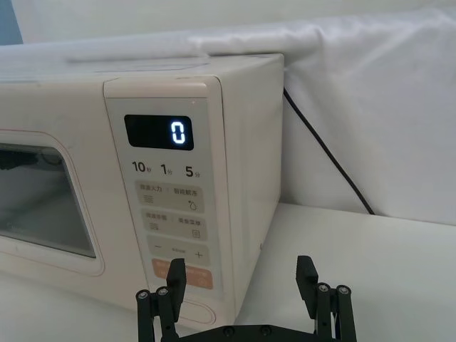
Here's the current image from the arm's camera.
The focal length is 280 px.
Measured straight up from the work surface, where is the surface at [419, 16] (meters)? Its height is 0.292m.
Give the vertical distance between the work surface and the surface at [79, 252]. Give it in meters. It's 0.079m up.
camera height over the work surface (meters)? The camera is at 0.269m.
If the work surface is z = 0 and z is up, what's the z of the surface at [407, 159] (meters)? Its height is 0.107m.
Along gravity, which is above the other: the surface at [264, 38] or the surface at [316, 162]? It's the surface at [264, 38].
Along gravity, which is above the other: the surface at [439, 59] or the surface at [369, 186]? The surface at [439, 59] is higher.
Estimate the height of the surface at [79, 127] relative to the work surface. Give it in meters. It's 0.219m up.
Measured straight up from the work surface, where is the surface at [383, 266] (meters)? It's 0.000m up.
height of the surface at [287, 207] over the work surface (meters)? Its height is 0.000m.
